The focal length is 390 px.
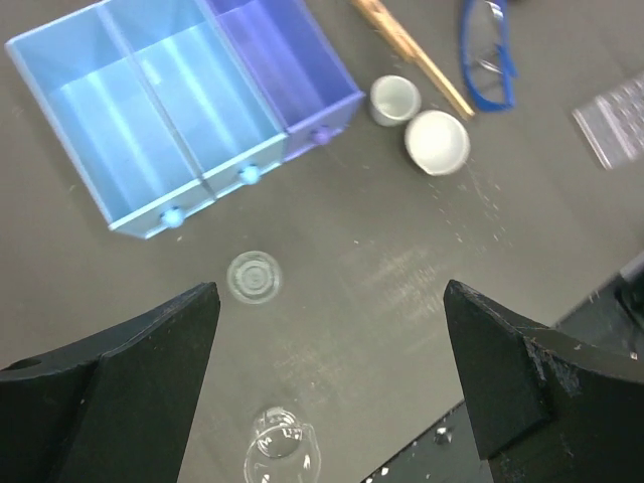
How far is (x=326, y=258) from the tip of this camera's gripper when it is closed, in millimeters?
239

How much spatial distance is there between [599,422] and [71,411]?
8.8cm

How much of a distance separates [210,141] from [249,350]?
0.203 m

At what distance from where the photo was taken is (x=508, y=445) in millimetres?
95

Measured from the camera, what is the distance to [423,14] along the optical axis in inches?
17.26

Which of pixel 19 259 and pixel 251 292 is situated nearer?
pixel 251 292

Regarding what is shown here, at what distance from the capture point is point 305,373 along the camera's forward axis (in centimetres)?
37.1

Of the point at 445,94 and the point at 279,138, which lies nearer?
the point at 279,138

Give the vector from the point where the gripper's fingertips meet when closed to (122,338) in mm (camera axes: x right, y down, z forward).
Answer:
(-49, 3, -59)

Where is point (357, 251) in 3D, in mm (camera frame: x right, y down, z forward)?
(30, 9, 394)

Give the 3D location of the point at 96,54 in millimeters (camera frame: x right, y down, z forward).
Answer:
(-210, -170, 352)

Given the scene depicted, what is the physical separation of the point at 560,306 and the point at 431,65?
0.967 feet

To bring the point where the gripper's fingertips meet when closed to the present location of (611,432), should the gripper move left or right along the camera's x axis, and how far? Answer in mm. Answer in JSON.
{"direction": "right", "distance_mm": 43}

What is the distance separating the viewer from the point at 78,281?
349mm

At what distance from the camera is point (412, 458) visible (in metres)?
0.375

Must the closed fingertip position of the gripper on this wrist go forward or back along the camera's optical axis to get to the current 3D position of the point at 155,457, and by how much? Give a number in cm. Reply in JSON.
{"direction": "back", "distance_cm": 5.2}

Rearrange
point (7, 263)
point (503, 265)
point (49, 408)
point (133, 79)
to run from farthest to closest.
point (503, 265), point (133, 79), point (7, 263), point (49, 408)

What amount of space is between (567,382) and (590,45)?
0.552 m

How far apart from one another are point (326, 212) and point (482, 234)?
0.555 ft

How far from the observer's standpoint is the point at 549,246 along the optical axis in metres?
0.429

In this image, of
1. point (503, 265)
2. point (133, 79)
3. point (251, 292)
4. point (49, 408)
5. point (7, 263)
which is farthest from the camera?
point (503, 265)

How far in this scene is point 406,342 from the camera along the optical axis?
0.390 meters

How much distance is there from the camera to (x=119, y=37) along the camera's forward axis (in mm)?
311

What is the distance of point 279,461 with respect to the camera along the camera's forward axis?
357 millimetres

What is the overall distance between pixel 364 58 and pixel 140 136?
0.243 m

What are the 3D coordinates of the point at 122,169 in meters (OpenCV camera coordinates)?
(-0.191, -0.068, 0.364)

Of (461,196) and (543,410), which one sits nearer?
(543,410)
